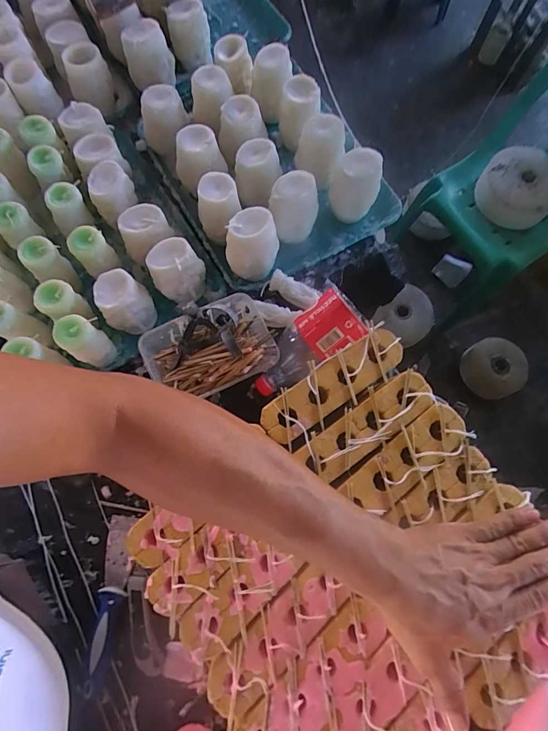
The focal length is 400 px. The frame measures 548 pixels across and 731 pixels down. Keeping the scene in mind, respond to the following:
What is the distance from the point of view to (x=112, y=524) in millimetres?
557

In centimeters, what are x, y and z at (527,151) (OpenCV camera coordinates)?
(67.3, -56.7, 104.9)

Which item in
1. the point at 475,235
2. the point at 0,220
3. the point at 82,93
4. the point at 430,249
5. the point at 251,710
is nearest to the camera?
the point at 251,710

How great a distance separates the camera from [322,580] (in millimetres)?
364

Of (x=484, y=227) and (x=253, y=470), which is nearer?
(x=253, y=470)

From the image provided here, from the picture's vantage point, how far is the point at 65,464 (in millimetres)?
257

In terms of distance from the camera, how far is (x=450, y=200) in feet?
3.623

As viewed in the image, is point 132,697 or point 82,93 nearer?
point 132,697

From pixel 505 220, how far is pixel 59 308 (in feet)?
3.633

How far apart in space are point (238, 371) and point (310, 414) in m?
0.182

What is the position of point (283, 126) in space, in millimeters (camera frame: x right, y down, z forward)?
(16, -427, 706)

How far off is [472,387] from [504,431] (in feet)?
0.750

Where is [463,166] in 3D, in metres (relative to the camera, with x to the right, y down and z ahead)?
(0.532, -0.559, 1.113)

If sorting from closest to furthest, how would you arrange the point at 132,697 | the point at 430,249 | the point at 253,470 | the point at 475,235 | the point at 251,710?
the point at 253,470
the point at 251,710
the point at 132,697
the point at 475,235
the point at 430,249

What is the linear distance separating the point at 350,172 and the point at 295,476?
19.23 inches

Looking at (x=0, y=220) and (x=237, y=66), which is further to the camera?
(x=237, y=66)

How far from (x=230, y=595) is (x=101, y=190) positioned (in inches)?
24.24

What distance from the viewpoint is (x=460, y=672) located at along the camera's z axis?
347 millimetres

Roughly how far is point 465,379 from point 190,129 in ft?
3.725

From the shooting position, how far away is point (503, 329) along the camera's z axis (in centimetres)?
144.8

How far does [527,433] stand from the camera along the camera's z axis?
1.394 m

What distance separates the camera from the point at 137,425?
268mm

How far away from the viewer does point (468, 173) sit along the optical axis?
1.111 m
